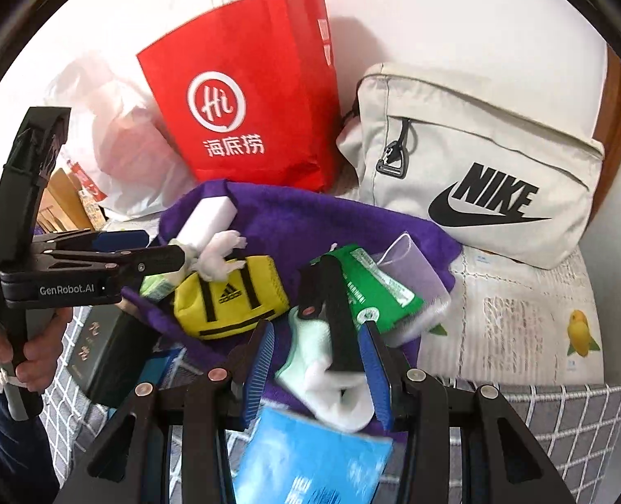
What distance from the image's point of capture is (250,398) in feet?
0.231

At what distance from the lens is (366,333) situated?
0.105 meters

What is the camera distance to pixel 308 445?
118 mm

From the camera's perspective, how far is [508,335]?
18.1cm

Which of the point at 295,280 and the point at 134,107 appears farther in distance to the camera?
the point at 134,107

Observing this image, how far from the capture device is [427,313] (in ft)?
0.535

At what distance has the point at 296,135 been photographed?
0.862 feet

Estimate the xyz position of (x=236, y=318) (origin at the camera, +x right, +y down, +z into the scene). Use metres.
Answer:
(-0.070, 0.062, 0.225)

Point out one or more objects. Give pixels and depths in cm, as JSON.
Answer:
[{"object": "grey Nike bag", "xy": [487, 164], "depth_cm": 18.8}]

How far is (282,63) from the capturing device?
0.196 m

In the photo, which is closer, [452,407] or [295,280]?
[452,407]

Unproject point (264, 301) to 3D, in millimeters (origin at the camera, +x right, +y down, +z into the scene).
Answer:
(-43, 45, 226)

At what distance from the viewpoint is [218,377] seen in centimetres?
7.2

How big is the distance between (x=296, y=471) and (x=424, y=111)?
0.308 metres

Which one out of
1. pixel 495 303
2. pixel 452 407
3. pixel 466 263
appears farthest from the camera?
pixel 466 263

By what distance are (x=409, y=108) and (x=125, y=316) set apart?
352 millimetres

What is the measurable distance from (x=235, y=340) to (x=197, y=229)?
145 millimetres

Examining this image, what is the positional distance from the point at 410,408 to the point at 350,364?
83 millimetres
